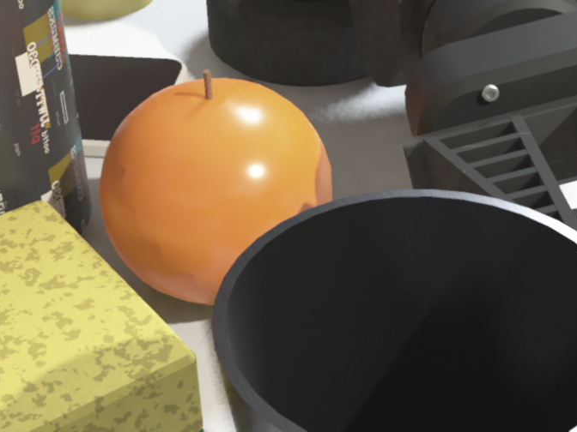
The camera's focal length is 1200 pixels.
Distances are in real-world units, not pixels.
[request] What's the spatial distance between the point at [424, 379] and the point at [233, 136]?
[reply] Somewhere around 11.4cm.
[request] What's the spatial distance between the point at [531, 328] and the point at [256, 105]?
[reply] Somewhere around 14.5cm.
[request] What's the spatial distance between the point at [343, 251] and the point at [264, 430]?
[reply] Somewhere around 7.0cm.
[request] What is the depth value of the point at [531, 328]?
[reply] That's 29.3cm.
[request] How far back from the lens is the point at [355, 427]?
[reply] 32.1cm, roughly.
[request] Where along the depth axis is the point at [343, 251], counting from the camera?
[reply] About 29.4cm.
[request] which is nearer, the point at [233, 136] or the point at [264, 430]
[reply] The point at [264, 430] sits closer.
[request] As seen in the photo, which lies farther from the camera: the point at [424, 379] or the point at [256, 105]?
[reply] The point at [256, 105] is further away.
